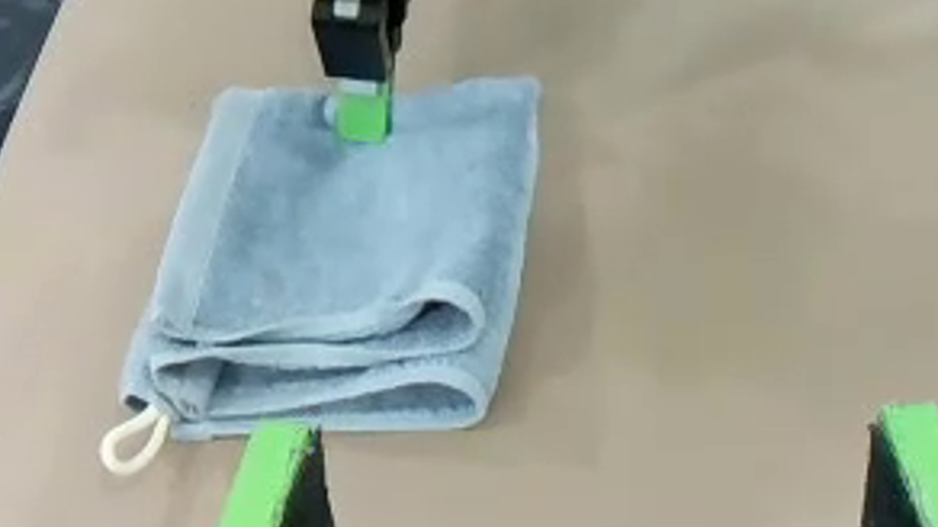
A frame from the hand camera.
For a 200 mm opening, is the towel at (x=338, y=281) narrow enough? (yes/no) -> Yes
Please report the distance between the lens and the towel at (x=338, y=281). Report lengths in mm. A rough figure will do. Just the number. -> 480
